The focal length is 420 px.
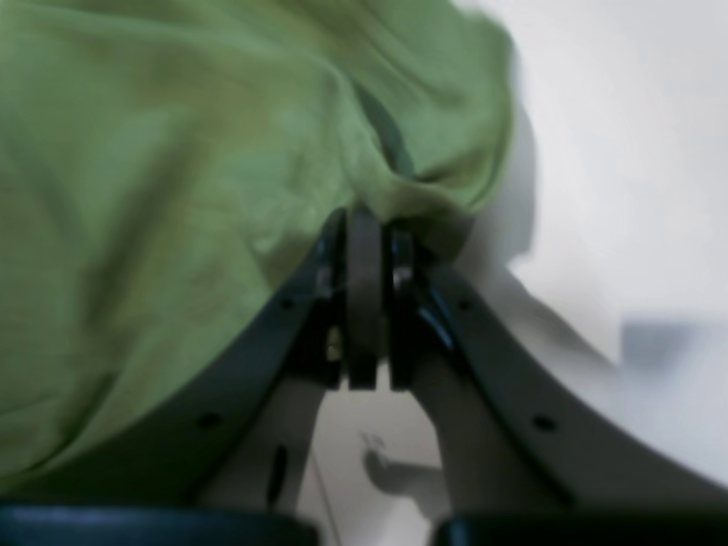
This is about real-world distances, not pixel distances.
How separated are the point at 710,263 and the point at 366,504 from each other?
145 mm

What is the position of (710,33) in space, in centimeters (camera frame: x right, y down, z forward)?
(8.9, -6.1, 10.2)

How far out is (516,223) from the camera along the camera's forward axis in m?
0.130

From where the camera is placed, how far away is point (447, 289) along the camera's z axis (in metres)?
0.088

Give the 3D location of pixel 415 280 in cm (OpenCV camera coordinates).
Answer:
(1.2, 0.2, 9.2)

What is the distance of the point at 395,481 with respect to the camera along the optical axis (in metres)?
0.160

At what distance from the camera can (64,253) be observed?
0.588 feet

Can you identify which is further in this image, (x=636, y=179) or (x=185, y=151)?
(x=185, y=151)

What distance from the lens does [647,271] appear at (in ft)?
0.380

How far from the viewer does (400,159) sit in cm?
12.6

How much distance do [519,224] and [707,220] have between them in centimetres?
4.8

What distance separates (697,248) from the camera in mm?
110

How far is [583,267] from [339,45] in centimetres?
10.4

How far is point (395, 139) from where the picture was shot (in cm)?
12.7

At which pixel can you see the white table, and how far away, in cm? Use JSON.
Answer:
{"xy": [685, 152], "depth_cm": 10.8}

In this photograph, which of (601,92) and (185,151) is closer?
(601,92)

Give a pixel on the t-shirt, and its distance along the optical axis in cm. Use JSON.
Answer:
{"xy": [115, 227], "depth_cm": 16.8}

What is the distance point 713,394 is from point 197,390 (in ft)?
0.437

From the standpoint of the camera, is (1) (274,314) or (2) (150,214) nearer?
(1) (274,314)
